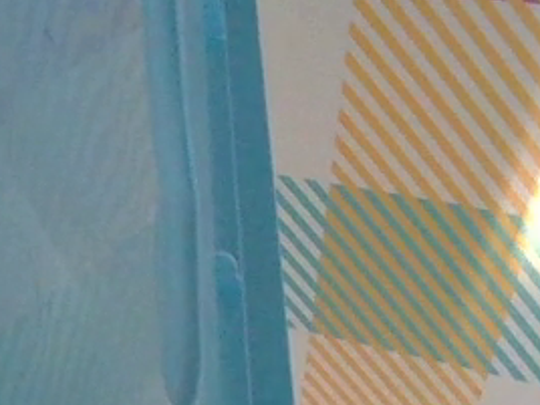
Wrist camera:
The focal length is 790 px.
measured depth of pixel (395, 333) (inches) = 15.8
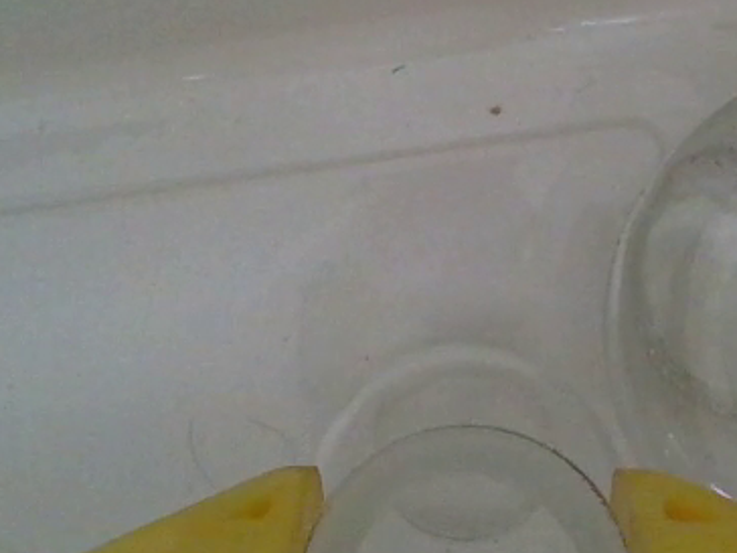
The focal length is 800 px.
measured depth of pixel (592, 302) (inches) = 6.1
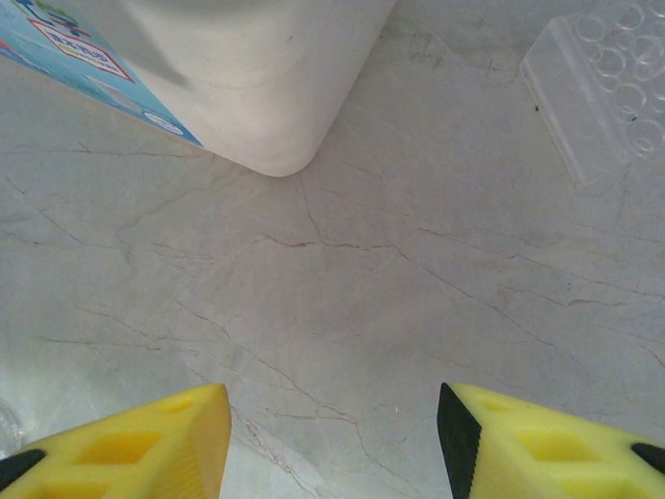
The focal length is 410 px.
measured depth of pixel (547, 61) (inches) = 7.9
